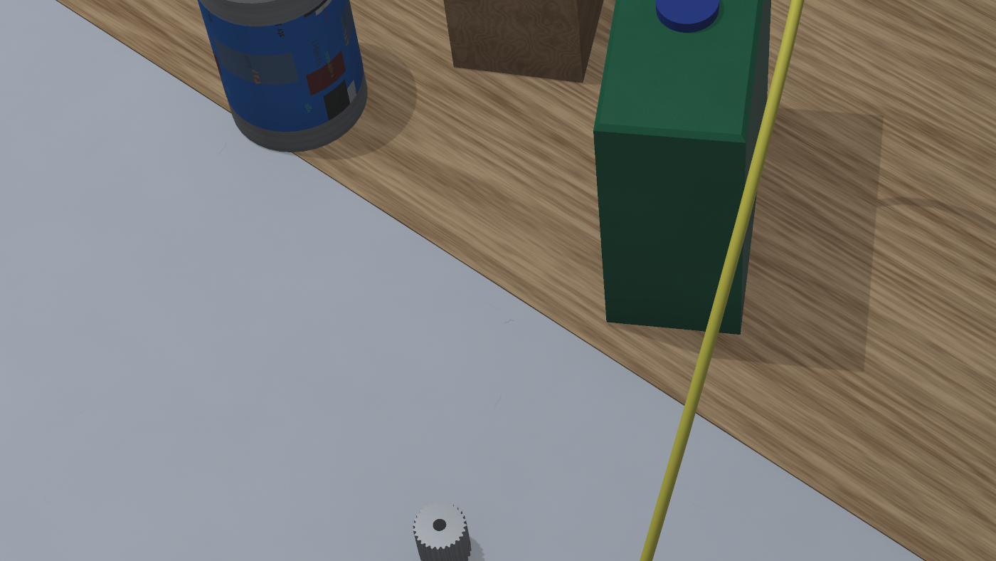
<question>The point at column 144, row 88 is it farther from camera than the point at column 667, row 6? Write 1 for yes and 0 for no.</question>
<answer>1</answer>
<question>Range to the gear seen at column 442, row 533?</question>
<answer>About 31.5 inches.</answer>
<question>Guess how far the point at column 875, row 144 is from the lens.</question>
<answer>About 35.8 inches.</answer>
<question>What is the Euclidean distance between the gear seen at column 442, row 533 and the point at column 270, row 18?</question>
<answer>About 8.8 inches.</answer>
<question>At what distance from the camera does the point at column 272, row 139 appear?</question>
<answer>About 36.5 inches.</answer>
